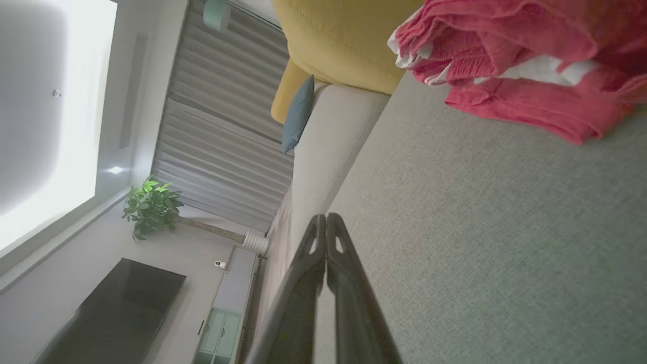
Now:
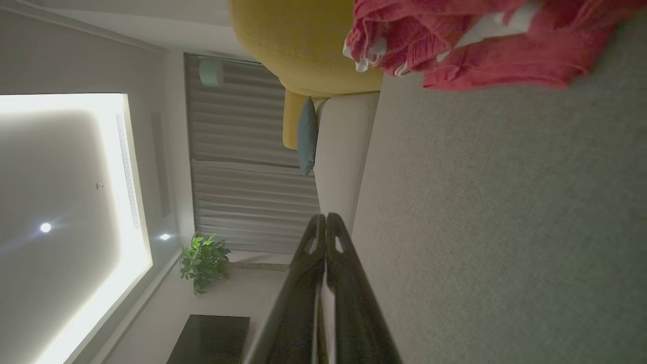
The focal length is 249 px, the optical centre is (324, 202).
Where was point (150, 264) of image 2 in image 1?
[92, 194]
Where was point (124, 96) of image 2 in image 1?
[114, 4]
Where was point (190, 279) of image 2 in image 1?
[132, 221]
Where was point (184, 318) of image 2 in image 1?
[115, 260]
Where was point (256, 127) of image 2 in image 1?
[247, 87]
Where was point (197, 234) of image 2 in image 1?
[151, 178]
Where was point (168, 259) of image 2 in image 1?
[113, 194]
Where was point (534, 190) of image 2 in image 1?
[523, 222]
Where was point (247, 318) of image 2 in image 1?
[183, 277]
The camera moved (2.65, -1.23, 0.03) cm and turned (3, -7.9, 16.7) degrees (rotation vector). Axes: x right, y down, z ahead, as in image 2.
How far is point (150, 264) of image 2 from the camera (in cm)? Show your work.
In image 1: (92, 194)
Lens distortion: too large to triangulate
Estimated depth ≈ 338.5 cm
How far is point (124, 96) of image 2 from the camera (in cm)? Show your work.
In image 1: (114, 4)
Lens distortion: too large to triangulate
Estimated depth ≈ 266.0 cm
